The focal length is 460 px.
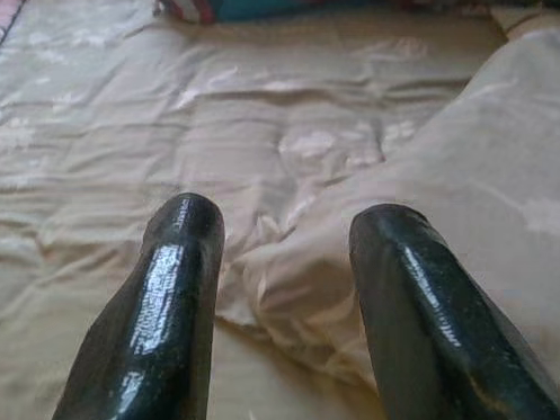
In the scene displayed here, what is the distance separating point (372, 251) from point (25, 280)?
0.434m

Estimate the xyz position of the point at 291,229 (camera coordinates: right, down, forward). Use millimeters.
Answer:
(11, 21, 484)

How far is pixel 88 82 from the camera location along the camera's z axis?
0.718m

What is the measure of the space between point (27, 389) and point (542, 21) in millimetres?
908

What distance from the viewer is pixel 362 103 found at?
68.6 centimetres

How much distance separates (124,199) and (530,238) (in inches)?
16.09

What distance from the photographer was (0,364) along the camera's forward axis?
36.3cm

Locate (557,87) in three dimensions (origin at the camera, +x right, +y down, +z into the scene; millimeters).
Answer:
(304, -136, 507)

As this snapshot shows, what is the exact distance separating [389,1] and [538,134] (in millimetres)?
589

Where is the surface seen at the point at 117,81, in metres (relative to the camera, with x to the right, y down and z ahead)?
(-0.269, -0.212, 0.722)

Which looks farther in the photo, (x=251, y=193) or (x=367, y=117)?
(x=367, y=117)

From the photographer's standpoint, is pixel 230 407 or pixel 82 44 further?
pixel 82 44

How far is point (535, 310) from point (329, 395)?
16.0 cm

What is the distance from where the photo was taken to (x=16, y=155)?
575 millimetres

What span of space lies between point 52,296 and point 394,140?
1.521 feet

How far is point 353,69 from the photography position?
2.473 ft

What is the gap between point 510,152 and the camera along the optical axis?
0.423 m

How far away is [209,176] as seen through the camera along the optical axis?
1.830 feet

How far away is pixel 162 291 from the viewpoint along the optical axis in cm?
6.4

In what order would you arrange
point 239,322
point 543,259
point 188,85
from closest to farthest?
point 543,259 < point 239,322 < point 188,85

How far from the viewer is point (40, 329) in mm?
389

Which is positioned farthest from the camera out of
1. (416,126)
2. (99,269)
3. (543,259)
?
(416,126)

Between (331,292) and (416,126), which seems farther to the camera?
(416,126)
